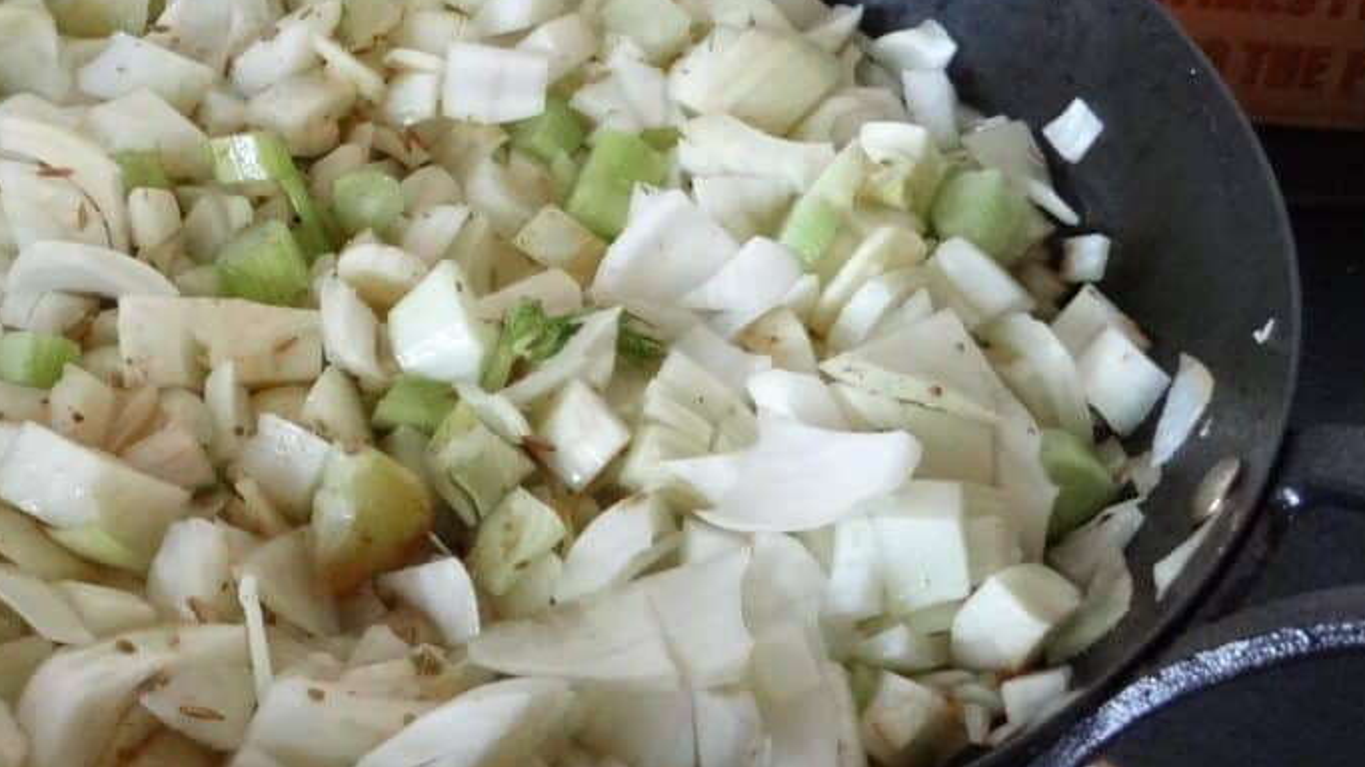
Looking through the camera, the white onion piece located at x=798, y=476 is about 43 cm away.
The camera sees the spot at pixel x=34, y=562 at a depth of 42 cm.
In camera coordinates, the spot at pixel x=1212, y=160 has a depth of 46 cm.
